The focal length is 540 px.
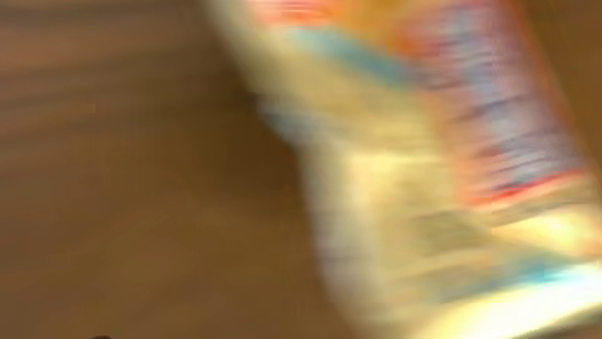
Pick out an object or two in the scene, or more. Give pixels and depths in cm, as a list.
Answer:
- yellow snack packet (435, 163): 19.8 cm

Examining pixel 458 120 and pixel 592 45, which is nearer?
pixel 458 120

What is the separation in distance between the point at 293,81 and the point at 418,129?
0.050m

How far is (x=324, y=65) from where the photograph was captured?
201 millimetres

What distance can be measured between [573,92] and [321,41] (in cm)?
15.1

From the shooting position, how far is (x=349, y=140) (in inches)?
7.65

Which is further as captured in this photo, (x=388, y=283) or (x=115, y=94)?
(x=115, y=94)

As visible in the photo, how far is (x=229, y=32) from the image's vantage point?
0.263 metres

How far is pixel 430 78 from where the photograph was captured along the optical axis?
0.208 m

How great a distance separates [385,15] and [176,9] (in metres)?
0.106

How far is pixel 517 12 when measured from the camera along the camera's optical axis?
0.277 meters

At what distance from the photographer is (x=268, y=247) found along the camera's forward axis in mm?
237

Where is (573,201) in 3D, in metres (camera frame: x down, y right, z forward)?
(0.013, 0.109, 0.201)

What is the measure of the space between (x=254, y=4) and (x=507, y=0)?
155 mm

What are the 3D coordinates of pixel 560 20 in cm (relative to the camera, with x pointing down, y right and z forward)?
(-8.3, 14.3, 27.8)

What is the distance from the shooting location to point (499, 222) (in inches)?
7.76

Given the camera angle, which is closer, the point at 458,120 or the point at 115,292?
the point at 458,120

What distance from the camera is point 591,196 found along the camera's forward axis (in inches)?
9.89
